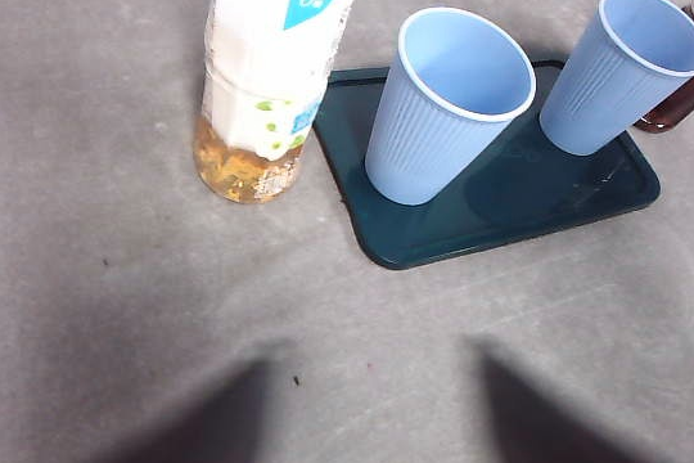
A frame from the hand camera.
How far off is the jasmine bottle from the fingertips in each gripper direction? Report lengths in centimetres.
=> left 4.7, then up 5.0, then forward 16.1
